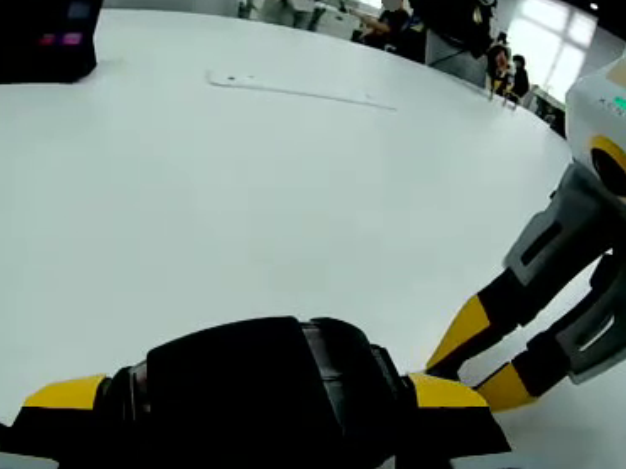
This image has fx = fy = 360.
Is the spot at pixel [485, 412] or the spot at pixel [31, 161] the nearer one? The spot at pixel [485, 412].
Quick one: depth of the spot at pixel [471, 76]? 140.6cm.
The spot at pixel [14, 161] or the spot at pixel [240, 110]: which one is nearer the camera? The spot at pixel [14, 161].
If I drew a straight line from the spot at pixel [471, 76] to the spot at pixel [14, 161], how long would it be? 167.9cm.
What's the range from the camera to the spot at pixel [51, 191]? 19.4cm.
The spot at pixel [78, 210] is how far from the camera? 19.2cm.
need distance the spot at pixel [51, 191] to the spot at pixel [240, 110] 23.1cm.
